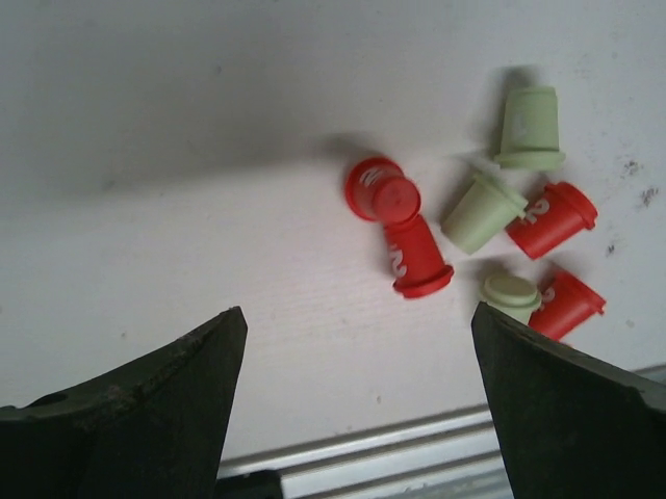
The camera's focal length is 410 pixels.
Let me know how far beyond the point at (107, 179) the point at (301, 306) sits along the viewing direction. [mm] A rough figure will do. 40 mm.
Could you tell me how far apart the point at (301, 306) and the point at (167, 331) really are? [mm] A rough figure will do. 82 mm.
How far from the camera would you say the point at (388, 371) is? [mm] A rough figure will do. 279 mm.
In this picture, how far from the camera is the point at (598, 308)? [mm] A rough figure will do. 254 mm.
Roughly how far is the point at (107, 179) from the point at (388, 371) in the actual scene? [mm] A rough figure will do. 209 mm.
